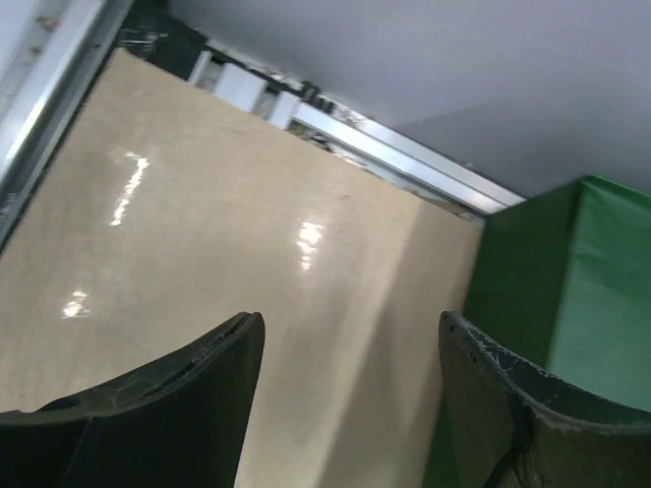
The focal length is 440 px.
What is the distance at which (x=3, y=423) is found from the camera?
0.046 meters

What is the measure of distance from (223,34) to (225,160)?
0.067 m

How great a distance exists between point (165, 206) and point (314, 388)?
0.345ft

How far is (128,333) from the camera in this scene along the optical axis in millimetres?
194

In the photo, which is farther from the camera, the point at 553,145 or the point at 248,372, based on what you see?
the point at 553,145

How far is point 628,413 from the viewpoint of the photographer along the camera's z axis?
62 millimetres

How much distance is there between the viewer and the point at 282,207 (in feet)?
0.674

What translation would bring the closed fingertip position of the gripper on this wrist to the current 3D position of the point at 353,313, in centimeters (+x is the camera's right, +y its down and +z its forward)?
(0.5, 0.7, 5.8)

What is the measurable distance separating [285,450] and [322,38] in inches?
7.31

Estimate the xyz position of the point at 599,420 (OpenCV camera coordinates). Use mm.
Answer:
(40, 26, 59)

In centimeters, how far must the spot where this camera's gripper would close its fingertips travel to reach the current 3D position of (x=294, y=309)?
6.0

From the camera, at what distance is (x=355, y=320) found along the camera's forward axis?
0.206 meters

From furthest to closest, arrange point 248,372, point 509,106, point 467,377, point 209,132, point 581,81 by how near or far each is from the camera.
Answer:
point 209,132
point 509,106
point 581,81
point 248,372
point 467,377

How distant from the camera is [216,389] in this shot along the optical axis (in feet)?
0.340

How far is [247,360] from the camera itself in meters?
0.129

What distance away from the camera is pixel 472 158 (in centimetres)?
23.3

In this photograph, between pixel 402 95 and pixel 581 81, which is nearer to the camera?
pixel 581 81

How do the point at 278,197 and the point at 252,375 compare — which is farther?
the point at 278,197

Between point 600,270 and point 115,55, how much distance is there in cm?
21.7

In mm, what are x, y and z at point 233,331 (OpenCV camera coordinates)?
(-25, 24, 122)

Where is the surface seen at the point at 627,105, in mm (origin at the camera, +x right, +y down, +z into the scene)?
(113, -52, 152)

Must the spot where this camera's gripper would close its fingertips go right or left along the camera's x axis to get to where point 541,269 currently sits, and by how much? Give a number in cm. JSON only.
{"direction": "right", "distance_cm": 7.5}

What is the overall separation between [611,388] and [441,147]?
14.4 centimetres

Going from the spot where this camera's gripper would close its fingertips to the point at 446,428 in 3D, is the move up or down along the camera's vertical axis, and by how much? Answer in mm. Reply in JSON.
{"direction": "down", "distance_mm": 64}

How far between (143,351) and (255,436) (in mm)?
61

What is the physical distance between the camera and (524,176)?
0.231 meters

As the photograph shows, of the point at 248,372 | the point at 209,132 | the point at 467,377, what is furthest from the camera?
the point at 209,132
